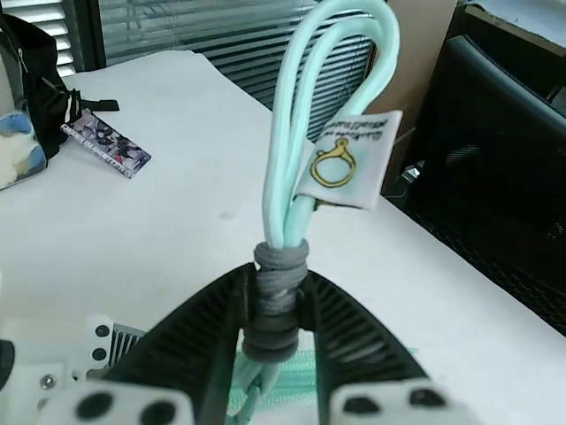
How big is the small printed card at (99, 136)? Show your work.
Physical size: about 9.5 cm
Opposite edges: (76, 120), (141, 167)
Size in the image = sqrt((141 - 76)^2 + (167 - 120)^2) = 80 px
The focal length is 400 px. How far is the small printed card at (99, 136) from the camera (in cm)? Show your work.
Depth = focal length * physical size / size in the image = 400 * 9.5 / 80 = 47.5 cm
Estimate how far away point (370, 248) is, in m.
0.492
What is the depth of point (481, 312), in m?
0.458
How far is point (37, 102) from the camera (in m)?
0.427
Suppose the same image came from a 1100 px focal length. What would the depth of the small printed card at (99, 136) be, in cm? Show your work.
Depth = focal length * physical size / size in the image = 1100 * 9.5 / 80 = 130.6 cm
